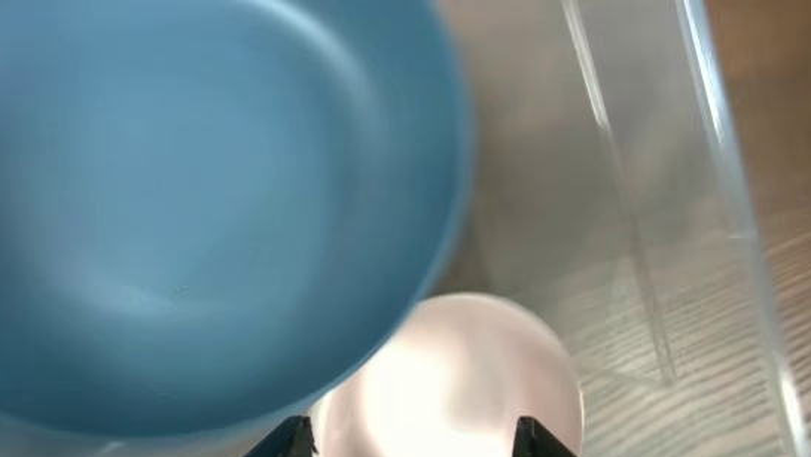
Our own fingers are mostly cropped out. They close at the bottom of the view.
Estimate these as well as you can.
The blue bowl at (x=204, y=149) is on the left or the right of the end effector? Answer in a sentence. With respect to the fingers, the blue bowl at (x=204, y=149) is located on the left.
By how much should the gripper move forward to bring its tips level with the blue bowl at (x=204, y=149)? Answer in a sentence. Along where the gripper points, the separation between its tips and the blue bowl at (x=204, y=149) is 14.0 centimeters.
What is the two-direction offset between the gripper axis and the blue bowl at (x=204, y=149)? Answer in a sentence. In the end effector's frame, pointing the fingers straight at the blue bowl at (x=204, y=149) calls for a shift of 9.2 centimeters to the left and 2.7 centimeters up.
